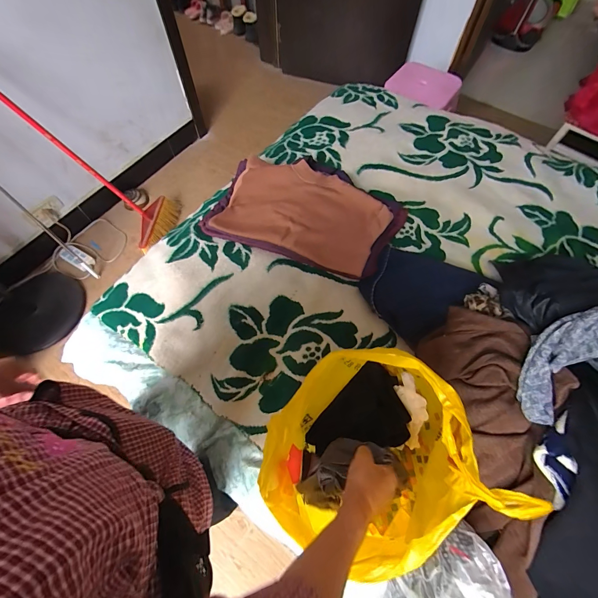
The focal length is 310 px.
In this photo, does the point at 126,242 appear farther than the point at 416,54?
No

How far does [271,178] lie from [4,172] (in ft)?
3.88

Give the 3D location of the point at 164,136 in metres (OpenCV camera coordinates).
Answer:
(-0.753, -0.910, 1.755)

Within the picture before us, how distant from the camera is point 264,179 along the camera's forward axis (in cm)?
97.0

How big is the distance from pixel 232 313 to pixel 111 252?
1.12 metres

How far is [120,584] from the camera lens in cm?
20.4

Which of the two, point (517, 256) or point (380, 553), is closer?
point (380, 553)

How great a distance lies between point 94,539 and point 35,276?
1712 mm

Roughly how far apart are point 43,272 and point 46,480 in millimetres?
1652

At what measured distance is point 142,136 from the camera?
1676 mm

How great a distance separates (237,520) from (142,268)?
878 mm

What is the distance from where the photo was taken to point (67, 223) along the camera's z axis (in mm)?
1575

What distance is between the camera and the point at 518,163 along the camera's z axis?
1055 millimetres

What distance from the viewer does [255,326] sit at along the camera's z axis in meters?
0.80

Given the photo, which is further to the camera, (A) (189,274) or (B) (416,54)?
(B) (416,54)

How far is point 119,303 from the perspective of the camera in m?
0.89

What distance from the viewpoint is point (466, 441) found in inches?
15.08

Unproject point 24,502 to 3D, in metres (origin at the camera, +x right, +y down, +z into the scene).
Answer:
(-0.158, 0.117, 0.180)

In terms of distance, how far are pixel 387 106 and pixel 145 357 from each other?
1293 millimetres

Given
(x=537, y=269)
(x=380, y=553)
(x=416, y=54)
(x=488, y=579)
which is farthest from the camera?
(x=416, y=54)

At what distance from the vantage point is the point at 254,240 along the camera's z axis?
0.89 meters

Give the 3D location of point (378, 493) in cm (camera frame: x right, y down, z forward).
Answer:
(10.8, 26.4, 42.5)

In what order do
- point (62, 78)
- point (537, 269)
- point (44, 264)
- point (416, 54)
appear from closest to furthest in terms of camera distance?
1. point (537, 269)
2. point (62, 78)
3. point (44, 264)
4. point (416, 54)
